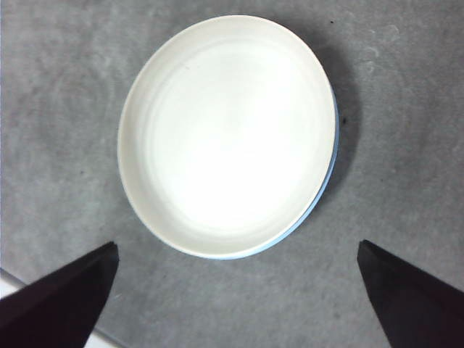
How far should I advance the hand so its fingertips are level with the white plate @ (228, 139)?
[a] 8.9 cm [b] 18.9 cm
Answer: [b]
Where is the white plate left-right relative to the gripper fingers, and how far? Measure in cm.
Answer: Left by 1.0 cm.
